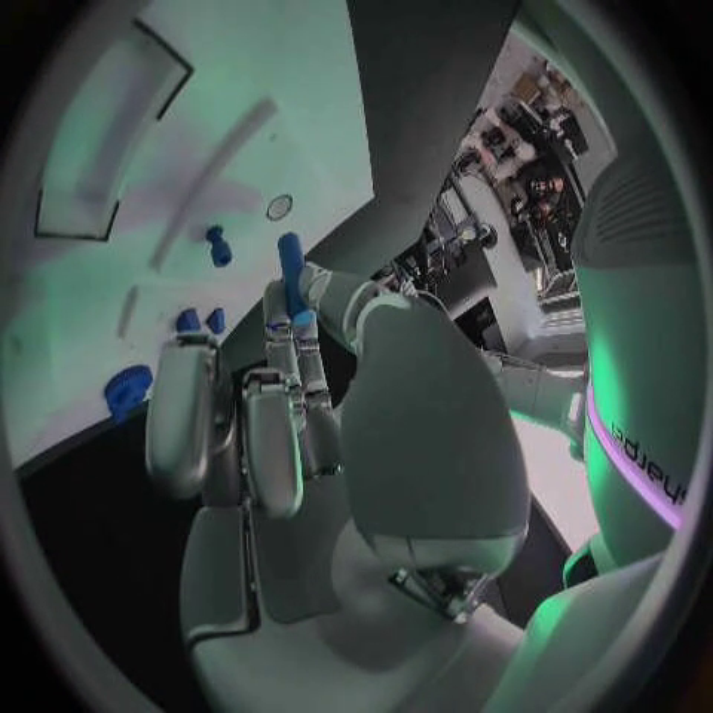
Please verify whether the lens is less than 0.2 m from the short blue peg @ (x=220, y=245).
Yes
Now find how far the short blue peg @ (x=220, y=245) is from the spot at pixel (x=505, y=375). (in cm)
52.3 cm
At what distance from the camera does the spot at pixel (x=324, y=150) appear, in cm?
11.4 cm
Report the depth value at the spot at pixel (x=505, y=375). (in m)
0.377 m
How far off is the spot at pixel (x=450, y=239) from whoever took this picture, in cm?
130.6 cm
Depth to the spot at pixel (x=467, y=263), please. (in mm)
1325 mm
